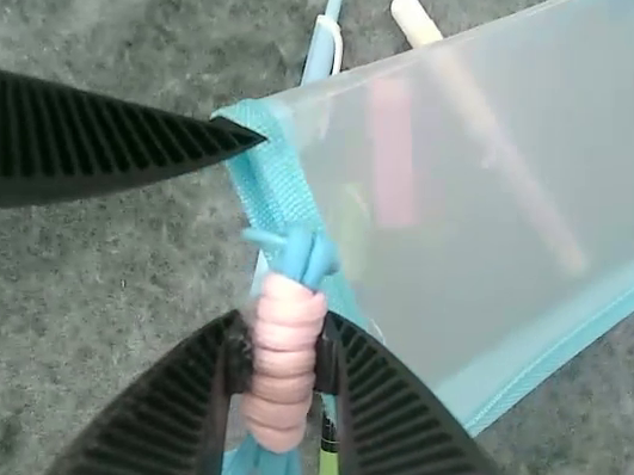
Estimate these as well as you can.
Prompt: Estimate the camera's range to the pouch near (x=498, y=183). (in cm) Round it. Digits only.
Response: 24

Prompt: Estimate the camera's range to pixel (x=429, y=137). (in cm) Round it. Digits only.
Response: 23

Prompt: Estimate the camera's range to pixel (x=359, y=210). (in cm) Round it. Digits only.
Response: 22

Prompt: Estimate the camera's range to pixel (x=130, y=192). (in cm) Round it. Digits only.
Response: 22

